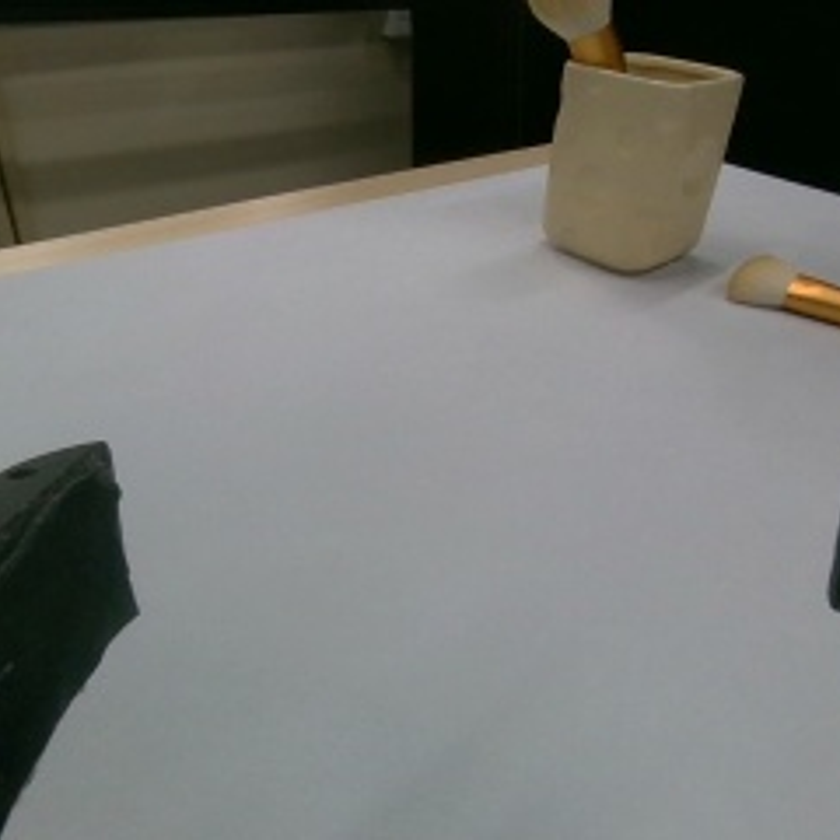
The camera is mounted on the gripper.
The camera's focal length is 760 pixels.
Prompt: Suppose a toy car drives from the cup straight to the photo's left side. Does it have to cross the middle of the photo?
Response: yes

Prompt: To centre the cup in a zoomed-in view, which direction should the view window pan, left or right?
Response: right

